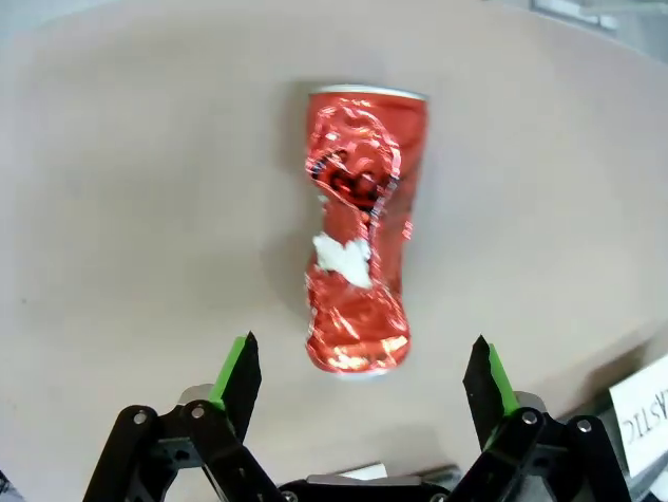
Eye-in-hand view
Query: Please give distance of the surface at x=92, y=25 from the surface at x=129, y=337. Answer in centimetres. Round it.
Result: 17 cm
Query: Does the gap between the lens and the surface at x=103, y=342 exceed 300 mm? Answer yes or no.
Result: no
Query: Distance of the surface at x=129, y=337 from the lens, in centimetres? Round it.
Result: 19 cm
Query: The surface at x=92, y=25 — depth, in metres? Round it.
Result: 0.13 m
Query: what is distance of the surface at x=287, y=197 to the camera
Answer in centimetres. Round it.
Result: 19 cm
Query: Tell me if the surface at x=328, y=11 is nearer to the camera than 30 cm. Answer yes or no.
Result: yes
